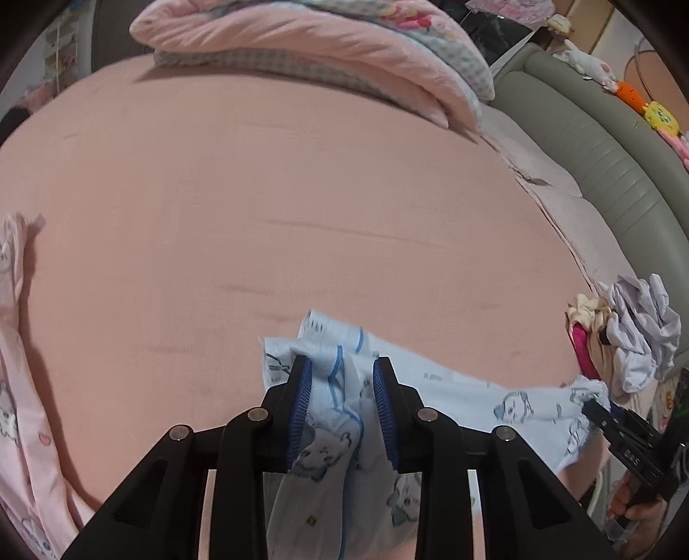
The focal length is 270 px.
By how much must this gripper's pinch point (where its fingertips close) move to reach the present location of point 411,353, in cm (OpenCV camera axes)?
(5.2, 1.2, 6.0)

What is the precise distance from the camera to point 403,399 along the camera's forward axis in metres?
0.09

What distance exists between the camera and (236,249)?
0.19 meters

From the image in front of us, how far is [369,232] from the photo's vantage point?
0.25 meters

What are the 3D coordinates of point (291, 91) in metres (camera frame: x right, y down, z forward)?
(-0.101, -0.397, 0.407)

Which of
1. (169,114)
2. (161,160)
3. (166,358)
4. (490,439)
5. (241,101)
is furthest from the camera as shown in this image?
(241,101)

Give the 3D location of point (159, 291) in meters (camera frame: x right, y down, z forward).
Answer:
(-0.130, 0.000, 0.156)

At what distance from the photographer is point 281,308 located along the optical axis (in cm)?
18.1

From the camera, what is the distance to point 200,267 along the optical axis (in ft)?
0.58

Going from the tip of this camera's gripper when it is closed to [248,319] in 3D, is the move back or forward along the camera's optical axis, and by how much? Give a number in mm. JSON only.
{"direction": "forward", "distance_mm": 39}

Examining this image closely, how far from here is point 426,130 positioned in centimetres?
48.6

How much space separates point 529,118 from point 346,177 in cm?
122.8

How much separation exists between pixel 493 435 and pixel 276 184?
26.3cm

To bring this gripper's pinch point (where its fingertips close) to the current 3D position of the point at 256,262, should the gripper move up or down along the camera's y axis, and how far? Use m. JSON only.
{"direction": "up", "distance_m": 0.057}

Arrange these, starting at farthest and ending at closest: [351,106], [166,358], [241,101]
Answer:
[351,106], [241,101], [166,358]

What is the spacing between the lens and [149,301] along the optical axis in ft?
0.49

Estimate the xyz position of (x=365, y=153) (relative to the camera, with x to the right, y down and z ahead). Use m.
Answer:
(0.033, -0.194, 0.333)

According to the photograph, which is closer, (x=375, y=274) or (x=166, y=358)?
(x=166, y=358)

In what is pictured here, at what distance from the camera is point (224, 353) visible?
152 millimetres

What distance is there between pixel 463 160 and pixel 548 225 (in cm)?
26.6

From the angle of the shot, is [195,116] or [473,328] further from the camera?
[195,116]

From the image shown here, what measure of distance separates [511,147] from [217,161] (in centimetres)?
84.2

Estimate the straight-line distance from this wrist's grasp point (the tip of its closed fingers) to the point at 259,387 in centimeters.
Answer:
5.9

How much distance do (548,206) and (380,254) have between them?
1.980 ft

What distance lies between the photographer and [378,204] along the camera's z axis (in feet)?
0.90

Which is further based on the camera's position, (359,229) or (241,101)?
(241,101)

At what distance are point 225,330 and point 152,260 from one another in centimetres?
8.7
